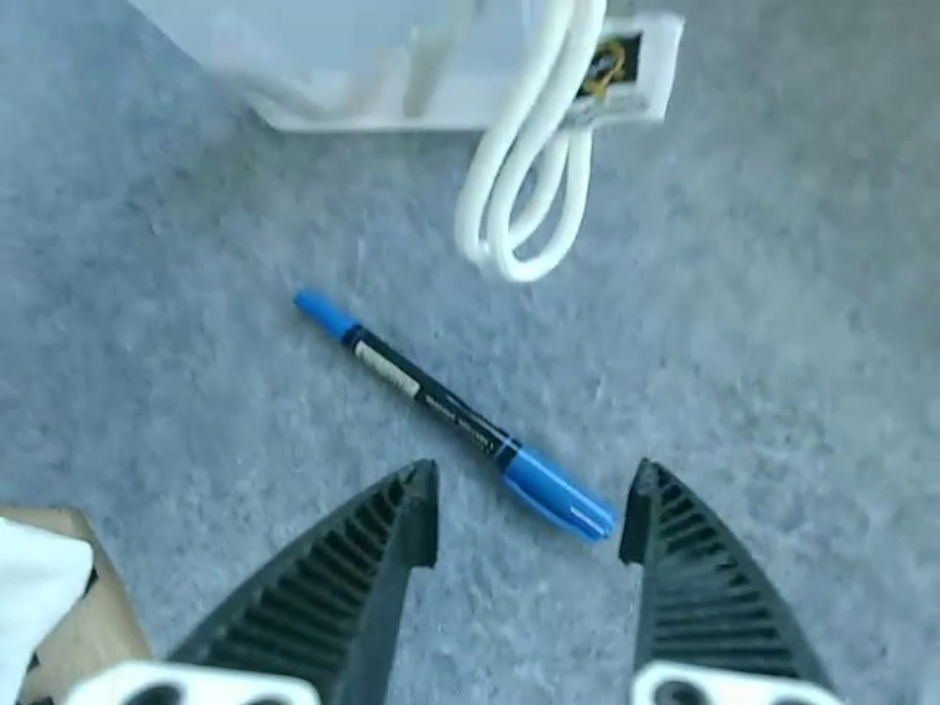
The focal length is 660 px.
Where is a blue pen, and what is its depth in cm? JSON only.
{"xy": [448, 410], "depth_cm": 22.4}
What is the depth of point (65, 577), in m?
0.172
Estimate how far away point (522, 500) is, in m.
0.224
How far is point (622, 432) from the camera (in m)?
0.234
